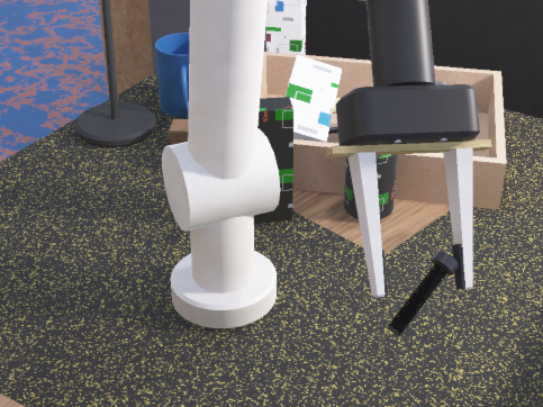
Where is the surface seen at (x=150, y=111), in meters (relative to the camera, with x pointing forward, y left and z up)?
(1.506, 0.194, 0.147)

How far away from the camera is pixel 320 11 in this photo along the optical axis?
76.27 inches

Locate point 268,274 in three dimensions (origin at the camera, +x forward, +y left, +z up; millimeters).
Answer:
(1120, 4, -85)

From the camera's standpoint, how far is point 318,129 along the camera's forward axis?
1.336 m

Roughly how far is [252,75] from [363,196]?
1.045ft

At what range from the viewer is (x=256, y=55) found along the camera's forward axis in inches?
35.87

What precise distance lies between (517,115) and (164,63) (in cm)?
58.6

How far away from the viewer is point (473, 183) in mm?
1286

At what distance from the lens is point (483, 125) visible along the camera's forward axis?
4.930 ft

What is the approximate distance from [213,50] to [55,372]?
0.401 m

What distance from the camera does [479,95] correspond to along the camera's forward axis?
4.994 ft

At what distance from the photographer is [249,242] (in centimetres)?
107.4

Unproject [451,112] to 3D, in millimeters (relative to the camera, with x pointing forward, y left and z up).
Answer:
(642, -125, 63)

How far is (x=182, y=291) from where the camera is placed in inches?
43.05

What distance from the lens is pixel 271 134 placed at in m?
1.199
